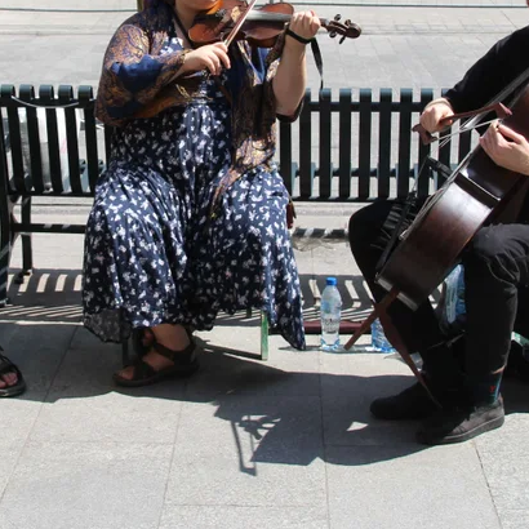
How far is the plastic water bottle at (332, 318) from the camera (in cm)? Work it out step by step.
Edges: (330, 276), (330, 351)
True span: about 26.1 cm
Span in pixels = 351 - 276 = 75 px
Focal length: about 1300 px
Depth = focal length * true span / span in pixels = 1300 * 26.1 / 75 = 452.4 cm
